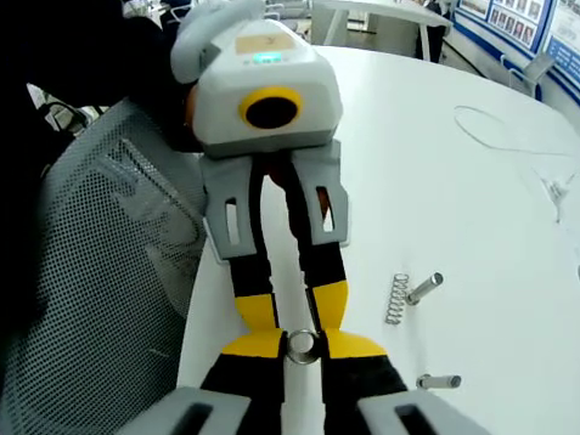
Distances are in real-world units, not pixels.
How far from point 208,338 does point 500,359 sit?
1.036 ft

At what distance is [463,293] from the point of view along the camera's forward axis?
23.0 cm

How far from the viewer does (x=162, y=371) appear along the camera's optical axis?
0.217m

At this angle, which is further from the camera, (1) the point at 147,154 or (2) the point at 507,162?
(2) the point at 507,162

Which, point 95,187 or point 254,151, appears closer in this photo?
point 254,151

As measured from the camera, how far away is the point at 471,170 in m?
0.333

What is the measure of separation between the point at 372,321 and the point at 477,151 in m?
0.364

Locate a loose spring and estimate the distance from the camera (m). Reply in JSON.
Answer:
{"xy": [398, 299], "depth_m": 0.234}

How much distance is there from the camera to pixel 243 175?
0.474 ft

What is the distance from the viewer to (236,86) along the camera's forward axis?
8.9 cm

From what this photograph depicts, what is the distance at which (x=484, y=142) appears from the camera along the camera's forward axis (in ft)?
1.230

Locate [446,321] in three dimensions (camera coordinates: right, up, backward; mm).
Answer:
(162, -111, -215)

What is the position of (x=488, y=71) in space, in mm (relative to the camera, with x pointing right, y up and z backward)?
(2457, 1832, -2087)

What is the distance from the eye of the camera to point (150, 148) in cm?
24.2

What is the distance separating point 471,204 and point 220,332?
0.354 meters

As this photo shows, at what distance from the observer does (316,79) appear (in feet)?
0.304

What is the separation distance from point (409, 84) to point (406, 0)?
2.595 meters
